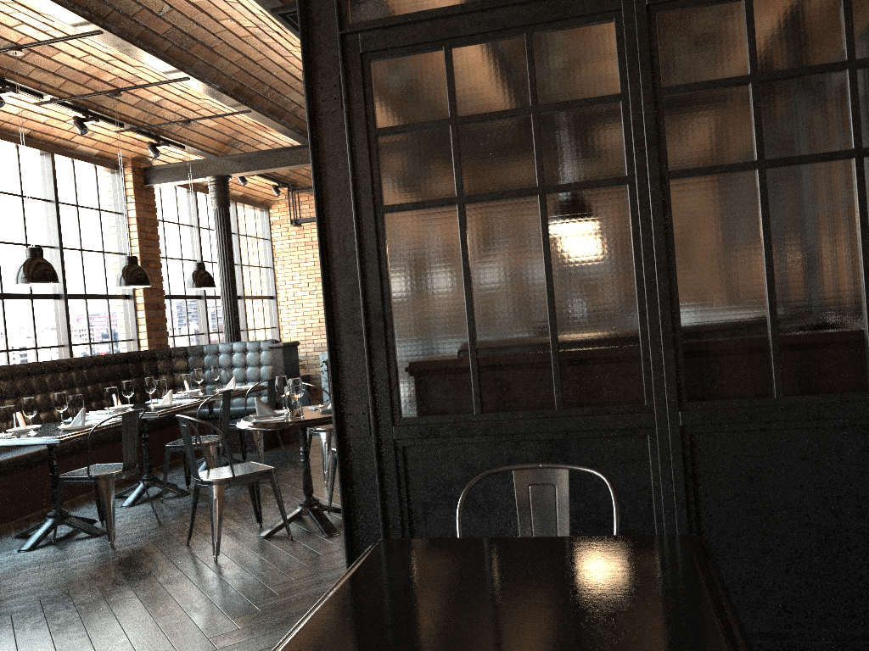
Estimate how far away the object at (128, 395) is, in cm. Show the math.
Opposite edges: (129, 379), (130, 408)
True size ≈ 23.8 cm
Size in the image = √((130 − 129)² + (408 − 379)²) = 29 px
Focal length ≈ 750 px
Distance = focal length × true size / size in the image = 750 × 23.8 / 29 = 615.5 cm
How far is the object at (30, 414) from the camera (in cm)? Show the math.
Opposite edges: (29, 396), (32, 430)
True size ≈ 23.2 cm
Size in the image = √((32 − 29)² + (430 − 396)²) = 34 px
Distance = focal length × true size / size in the image = 750 × 23.2 / 34 = 511.8 cm
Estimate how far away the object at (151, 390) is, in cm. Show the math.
Opposite edges: (148, 376), (151, 405)
True size ≈ 24.8 cm
Size in the image = √((151 − 148)² + (405 − 376)²) = 29 px
Distance = focal length × true size / size in the image = 750 × 24.8 / 29 = 641.4 cm
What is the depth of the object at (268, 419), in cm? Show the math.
Opposite edges: (252, 420), (286, 418)
True size ≈ 21.7 cm
Size in the image = √((286 − 252)² + (420 − 418)²) = 34 px
Distance = focal length × true size / size in the image = 750 × 21.7 / 34 = 478.7 cm
